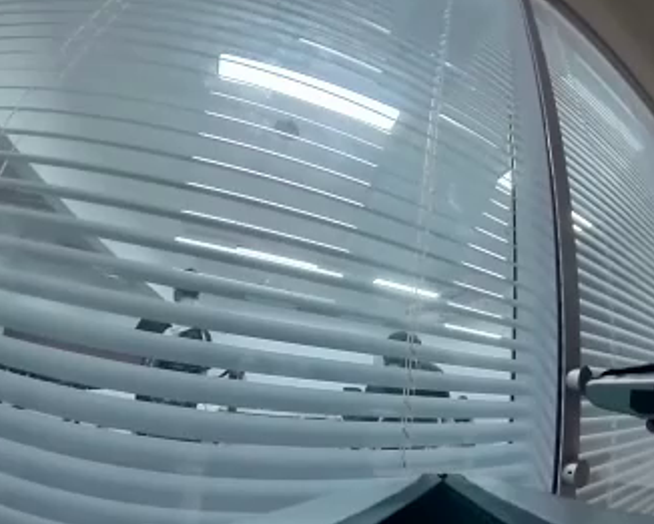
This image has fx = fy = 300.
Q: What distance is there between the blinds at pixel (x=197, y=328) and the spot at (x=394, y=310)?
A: 0.135 m.
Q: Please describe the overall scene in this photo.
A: The view looks through a large glass pane with pale slatted blinds, and bright strips of light show on or through it. Dark shapes are partly visible between the lower slats, but they are hard to make out. A dark vertical frame separates this pane from another one with blinds on the right.
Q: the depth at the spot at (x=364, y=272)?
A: 0.229 m.
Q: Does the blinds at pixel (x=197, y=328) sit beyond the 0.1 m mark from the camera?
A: Yes.
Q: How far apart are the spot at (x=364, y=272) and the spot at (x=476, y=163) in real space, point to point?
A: 0.179 m.
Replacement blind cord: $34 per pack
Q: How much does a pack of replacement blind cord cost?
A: $34 per pack
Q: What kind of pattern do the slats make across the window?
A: They make a pattern of repeated, roughly horizontal stripes that look curved in this view.
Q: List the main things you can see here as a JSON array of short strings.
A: ["slatted blinds", "glass panes", "dark vertical frame", "bright strips of light", "blind cord", "round metallic fittings", "dark shapes behind the slats"]
